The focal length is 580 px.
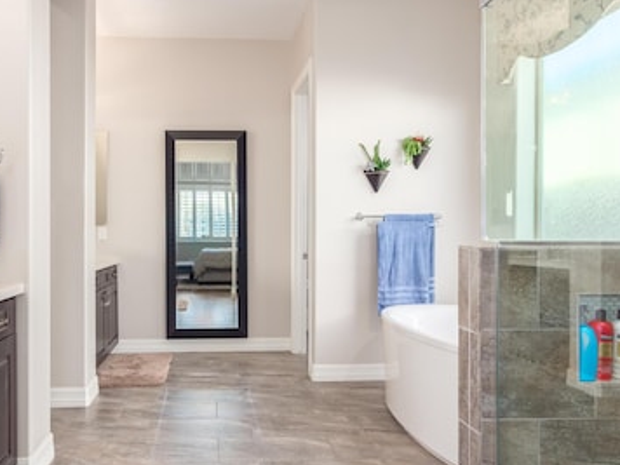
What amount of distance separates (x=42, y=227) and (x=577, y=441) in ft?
7.43

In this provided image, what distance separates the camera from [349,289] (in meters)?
4.30

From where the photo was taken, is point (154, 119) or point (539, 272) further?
point (154, 119)

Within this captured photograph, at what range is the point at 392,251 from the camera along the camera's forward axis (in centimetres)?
418

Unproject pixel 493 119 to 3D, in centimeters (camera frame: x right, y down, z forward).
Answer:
(66, -41, 220)

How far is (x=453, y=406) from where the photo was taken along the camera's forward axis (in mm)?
2832

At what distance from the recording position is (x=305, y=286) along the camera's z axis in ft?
17.1

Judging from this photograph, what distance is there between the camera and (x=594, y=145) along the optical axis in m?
2.02

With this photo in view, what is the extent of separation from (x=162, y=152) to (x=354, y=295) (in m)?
2.20

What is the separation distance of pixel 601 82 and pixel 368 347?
2691 mm

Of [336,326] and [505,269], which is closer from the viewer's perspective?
[505,269]

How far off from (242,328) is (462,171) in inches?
92.6

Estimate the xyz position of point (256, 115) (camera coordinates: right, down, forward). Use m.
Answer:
(-0.50, -1.08, 5.30)

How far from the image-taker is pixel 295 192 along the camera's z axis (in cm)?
520

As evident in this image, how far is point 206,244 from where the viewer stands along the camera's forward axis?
520 centimetres

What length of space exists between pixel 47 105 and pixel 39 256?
752 mm

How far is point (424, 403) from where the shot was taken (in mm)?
3030

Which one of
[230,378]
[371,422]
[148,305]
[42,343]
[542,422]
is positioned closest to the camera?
[542,422]

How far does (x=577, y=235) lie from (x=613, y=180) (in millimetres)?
203

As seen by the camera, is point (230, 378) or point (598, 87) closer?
point (598, 87)

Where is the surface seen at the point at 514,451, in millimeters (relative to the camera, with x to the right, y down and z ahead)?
(658, 719, 1989)

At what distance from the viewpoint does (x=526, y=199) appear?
2.10 m

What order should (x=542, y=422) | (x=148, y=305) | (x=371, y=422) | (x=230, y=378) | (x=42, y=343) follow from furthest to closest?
(x=148, y=305) → (x=230, y=378) → (x=371, y=422) → (x=42, y=343) → (x=542, y=422)
